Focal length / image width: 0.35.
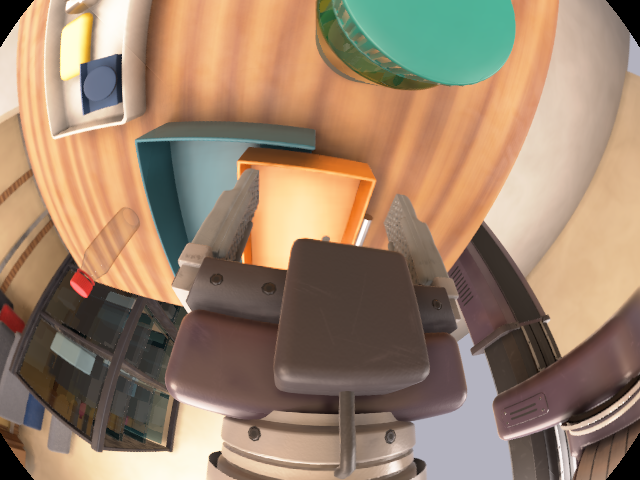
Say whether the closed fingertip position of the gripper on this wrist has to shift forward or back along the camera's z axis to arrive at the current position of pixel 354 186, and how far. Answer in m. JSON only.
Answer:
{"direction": "forward", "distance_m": 0.053}

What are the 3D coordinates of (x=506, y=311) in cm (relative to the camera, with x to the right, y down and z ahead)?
(37.5, 14.4, 32.7)

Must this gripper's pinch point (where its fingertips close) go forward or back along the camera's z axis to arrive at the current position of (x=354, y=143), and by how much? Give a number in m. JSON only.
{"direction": "forward", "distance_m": 0.040}

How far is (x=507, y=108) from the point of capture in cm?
15.3

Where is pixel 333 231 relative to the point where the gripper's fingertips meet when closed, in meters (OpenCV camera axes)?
(0.010, 0.021, 0.088)

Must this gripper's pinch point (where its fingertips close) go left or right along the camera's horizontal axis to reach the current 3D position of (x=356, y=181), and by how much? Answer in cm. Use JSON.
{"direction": "right", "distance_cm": 3.0}

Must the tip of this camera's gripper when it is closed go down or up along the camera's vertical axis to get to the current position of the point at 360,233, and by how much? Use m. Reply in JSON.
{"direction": "down", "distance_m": 0.024}

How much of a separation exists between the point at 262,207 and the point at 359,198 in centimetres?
9.7

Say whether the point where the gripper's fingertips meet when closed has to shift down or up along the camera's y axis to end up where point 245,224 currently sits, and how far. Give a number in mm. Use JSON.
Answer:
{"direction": "down", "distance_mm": 21}

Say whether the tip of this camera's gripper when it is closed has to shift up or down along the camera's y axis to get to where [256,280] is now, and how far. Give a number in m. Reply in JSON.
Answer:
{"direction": "down", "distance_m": 0.043}

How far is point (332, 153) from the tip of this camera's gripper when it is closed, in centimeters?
7.0

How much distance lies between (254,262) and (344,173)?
16.7 cm

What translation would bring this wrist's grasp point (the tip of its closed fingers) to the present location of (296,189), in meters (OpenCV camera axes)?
(-0.027, -0.018, 0.054)

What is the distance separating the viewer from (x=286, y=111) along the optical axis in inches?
6.83

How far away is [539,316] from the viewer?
324mm

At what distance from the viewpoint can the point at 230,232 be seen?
0.320 ft

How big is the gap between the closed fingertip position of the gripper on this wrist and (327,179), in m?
0.054

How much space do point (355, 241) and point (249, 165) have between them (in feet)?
0.414

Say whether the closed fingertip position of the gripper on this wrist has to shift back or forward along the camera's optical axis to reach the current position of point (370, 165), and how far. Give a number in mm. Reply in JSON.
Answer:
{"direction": "forward", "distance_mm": 54}

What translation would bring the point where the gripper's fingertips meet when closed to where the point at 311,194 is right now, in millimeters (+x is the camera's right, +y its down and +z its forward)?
(-13, -13, 58)
